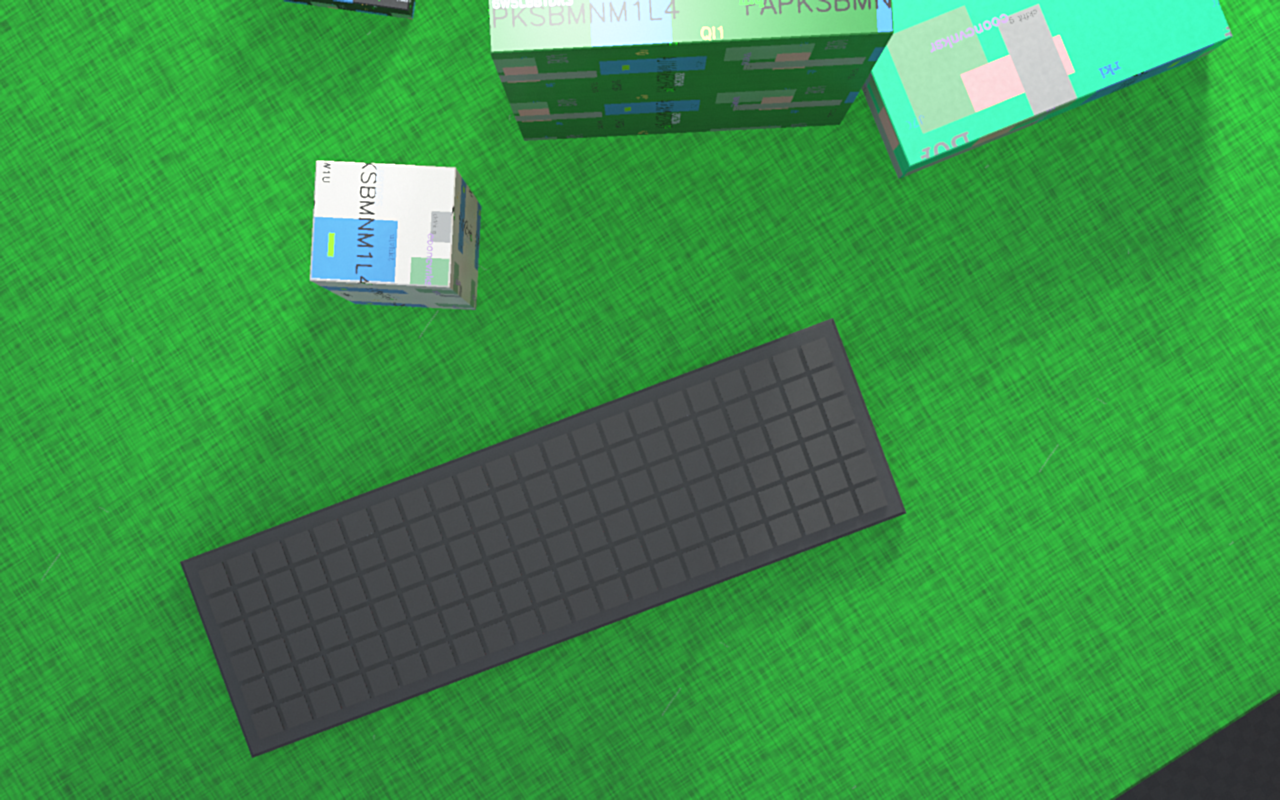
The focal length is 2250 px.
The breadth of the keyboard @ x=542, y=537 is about 0.13 meters.
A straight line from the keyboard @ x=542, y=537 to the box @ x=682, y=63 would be 0.36 meters long.
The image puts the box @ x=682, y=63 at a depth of 1.16 meters.
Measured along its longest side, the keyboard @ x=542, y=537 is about 0.43 meters.
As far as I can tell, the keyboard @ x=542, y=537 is 1.40 meters from the camera.
